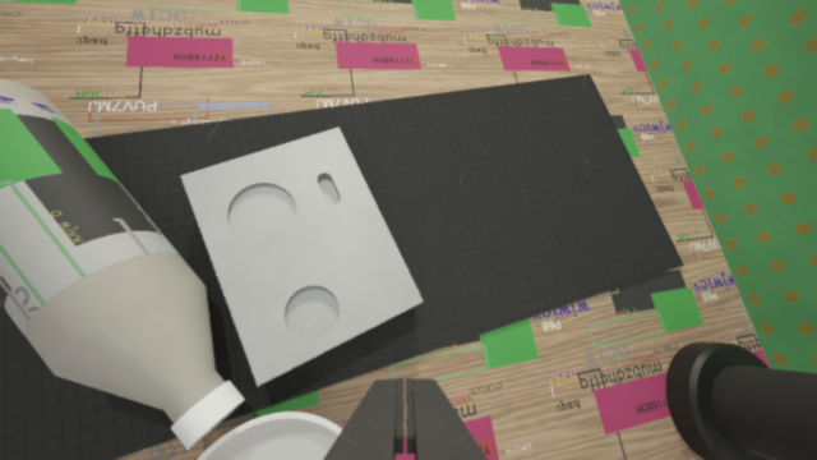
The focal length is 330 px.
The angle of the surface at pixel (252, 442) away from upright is 42 degrees.
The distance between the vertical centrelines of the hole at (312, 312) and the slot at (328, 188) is 8.0 cm.
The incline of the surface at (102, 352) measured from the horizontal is 29 degrees.
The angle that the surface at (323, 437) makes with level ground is 49 degrees.
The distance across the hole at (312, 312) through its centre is 3.2 cm.
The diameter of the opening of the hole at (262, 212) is 4.1 cm.
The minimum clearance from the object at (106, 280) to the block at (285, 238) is 0.8 cm.
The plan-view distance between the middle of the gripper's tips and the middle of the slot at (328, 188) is 11.3 cm.
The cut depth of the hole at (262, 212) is 0.3 cm.
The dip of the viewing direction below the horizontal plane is 70 degrees.
